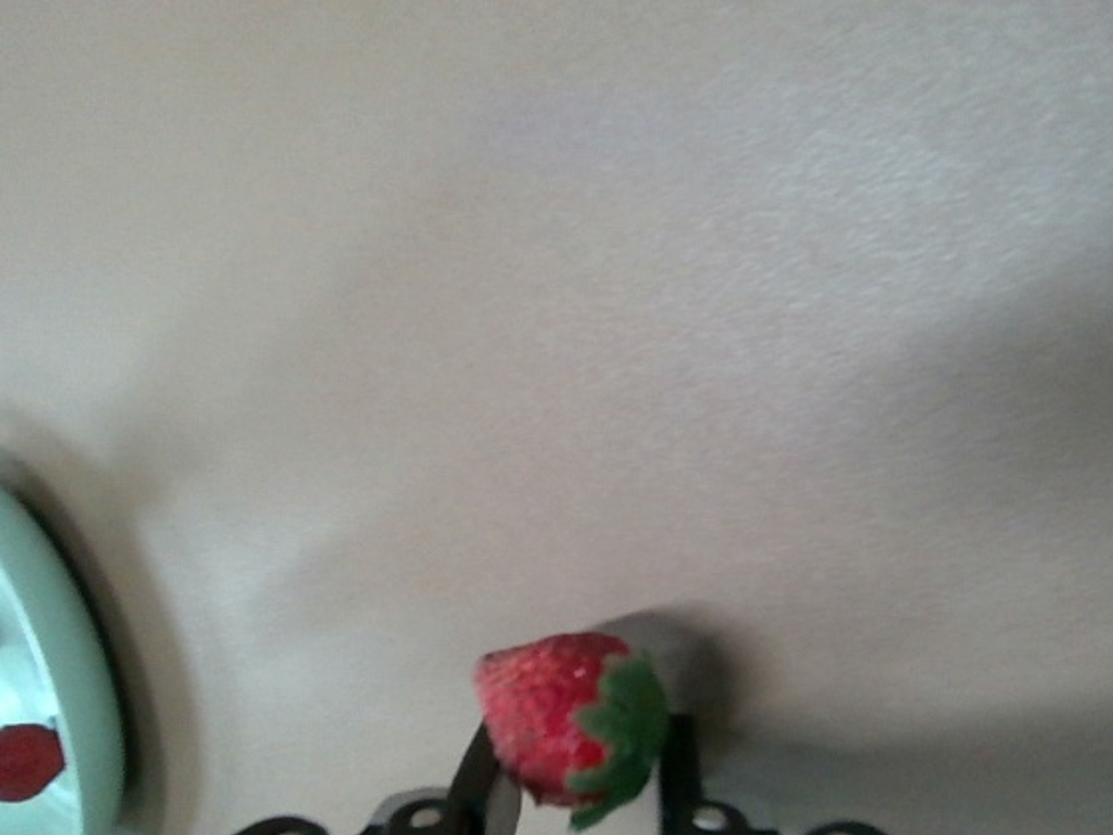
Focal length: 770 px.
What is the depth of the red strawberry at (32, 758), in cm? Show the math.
Actual span: about 2.9 cm
Edges: (32, 724), (32, 796)
Span in pixels = 796 - 724 = 72 px
Depth = focal length * actual span / span in pixels = 770 * 2.9 / 72 = 31.0 cm
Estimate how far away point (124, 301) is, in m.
0.243
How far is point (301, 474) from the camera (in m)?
0.212
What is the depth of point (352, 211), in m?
0.178
